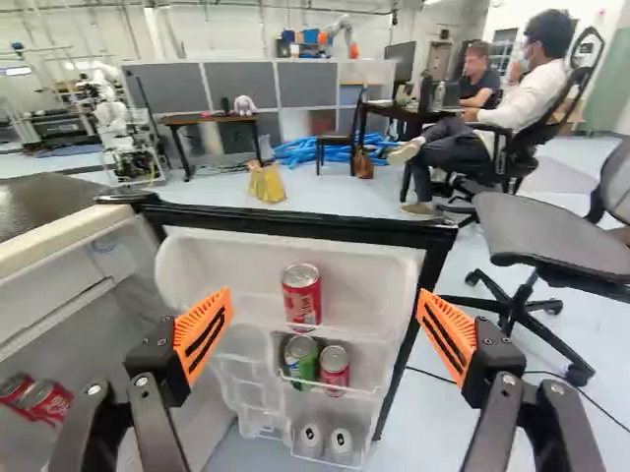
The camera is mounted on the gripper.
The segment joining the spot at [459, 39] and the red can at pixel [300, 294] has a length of 364 inches.
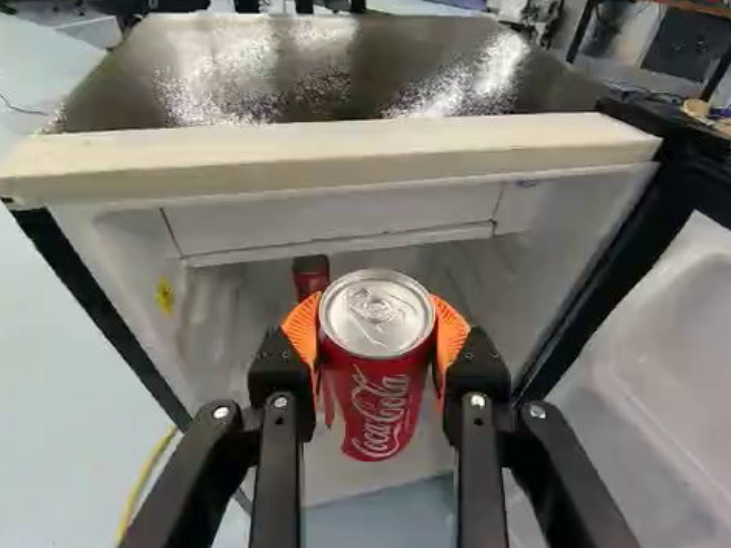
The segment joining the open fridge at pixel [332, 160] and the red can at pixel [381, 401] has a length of 6 inches.
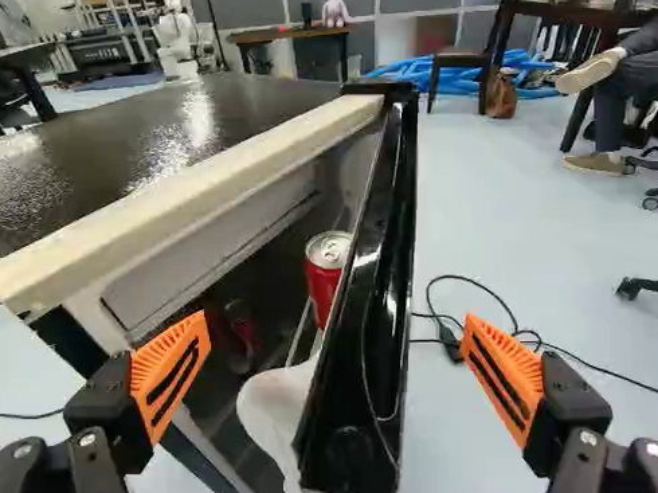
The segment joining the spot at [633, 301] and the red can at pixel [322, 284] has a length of 53 inches.
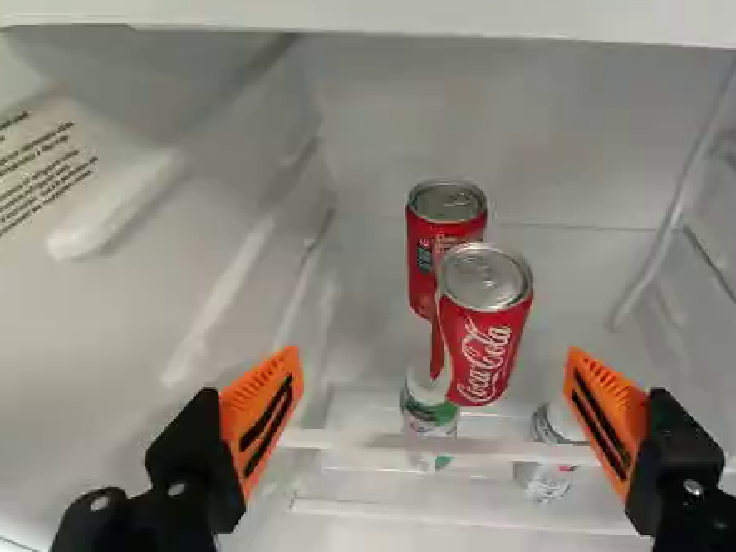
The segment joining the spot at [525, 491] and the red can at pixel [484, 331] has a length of 10 inches.
